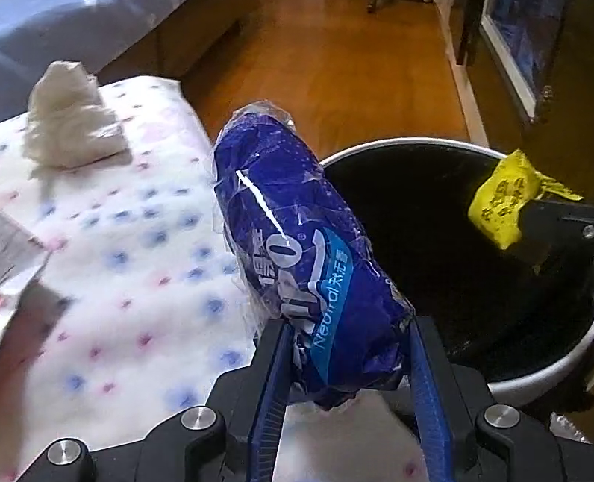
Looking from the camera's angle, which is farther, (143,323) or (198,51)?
(198,51)

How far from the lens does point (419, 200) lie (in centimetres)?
29.1

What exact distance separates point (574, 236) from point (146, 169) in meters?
0.220

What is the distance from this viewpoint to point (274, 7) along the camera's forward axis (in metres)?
1.963

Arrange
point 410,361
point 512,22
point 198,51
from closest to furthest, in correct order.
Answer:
1. point 410,361
2. point 512,22
3. point 198,51

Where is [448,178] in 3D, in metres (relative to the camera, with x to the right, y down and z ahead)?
(0.097, -0.040, 0.284)

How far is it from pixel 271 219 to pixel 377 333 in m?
0.039

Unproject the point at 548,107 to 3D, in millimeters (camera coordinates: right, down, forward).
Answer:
(396, -211, 633)

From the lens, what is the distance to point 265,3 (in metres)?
2.016

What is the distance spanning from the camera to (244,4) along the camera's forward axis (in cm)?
161.3

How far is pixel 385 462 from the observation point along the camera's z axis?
136 mm

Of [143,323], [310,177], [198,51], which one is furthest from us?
[198,51]

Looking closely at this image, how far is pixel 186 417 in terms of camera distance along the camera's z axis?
0.079 metres

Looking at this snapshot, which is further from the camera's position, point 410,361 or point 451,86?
point 451,86

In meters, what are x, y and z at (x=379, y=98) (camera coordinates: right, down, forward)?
(0.239, -0.421, 1.302)

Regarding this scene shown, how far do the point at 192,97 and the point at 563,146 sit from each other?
1.042 meters

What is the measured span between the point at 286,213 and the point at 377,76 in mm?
1417

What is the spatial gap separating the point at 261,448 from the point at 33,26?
0.729m

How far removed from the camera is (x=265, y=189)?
0.123 m

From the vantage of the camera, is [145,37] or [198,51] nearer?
[145,37]

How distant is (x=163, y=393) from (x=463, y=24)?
1.426 metres

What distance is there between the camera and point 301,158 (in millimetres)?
132

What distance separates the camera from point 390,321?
0.109 meters
